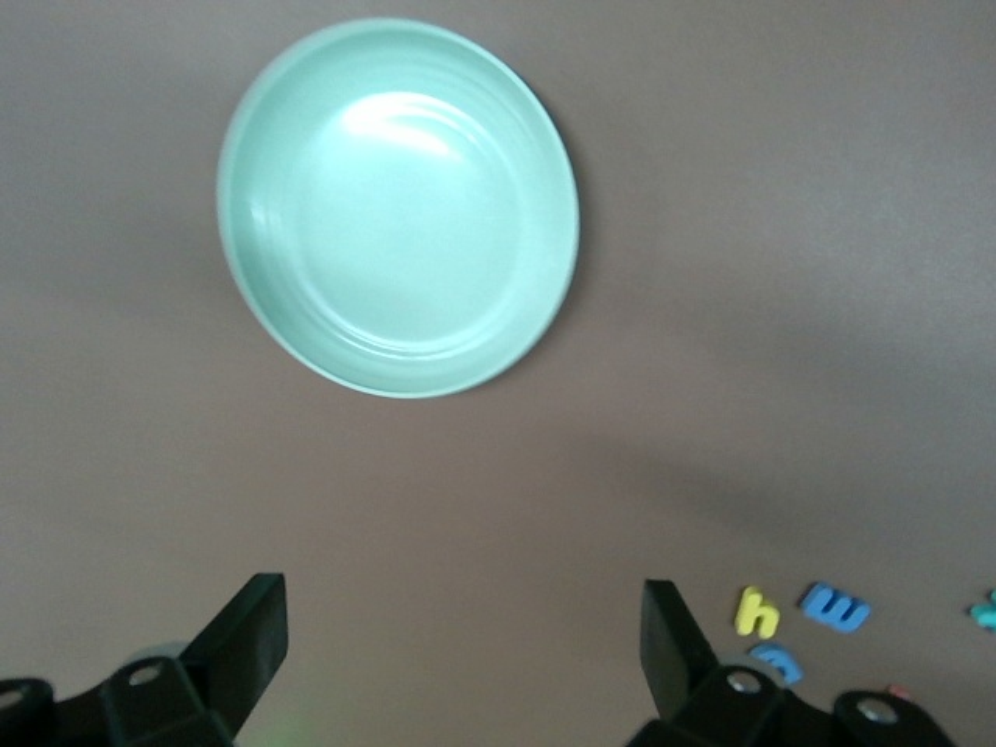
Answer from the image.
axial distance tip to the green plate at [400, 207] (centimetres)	19.7
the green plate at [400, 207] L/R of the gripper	left
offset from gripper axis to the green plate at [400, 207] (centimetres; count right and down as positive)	[-4.9, -14.5]
